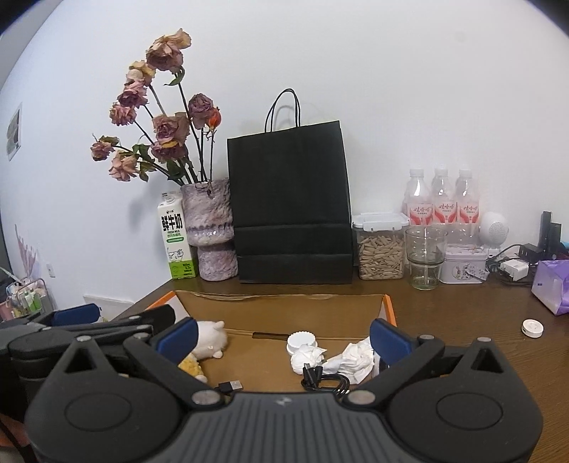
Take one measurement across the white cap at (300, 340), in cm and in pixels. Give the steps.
Real size ≈ 4.1 cm
Opposite edges: (286, 346), (315, 336)
Size in the image = √((315 - 286)² + (346 - 336)²) = 31 px
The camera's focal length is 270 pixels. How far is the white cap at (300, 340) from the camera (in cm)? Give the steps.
Depth = focal length × real size / size in the image = 270 × 4.1 / 31 = 35.7 cm
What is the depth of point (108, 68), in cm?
65.0
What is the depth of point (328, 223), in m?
0.526
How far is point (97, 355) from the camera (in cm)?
6.7
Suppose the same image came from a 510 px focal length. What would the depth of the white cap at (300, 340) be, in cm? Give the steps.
Depth = focal length × real size / size in the image = 510 × 4.1 / 31 = 67.5 cm
